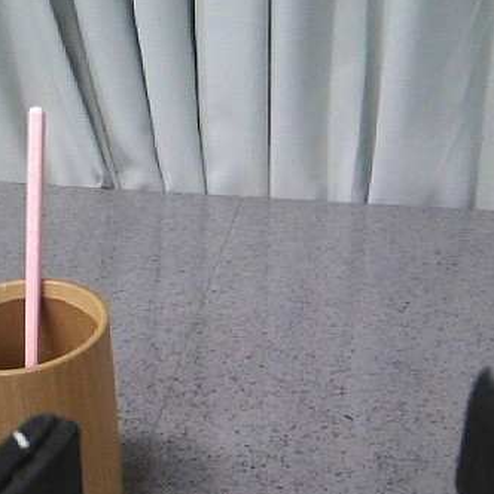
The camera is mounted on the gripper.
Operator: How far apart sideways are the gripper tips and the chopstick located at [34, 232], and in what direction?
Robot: 0.112 meters to the left
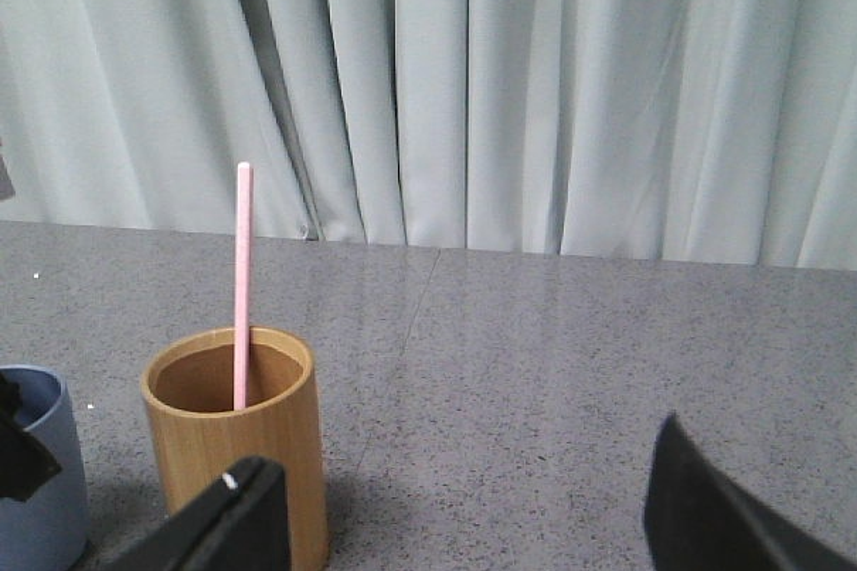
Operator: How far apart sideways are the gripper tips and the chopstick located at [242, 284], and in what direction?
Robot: 0.112 meters to the left
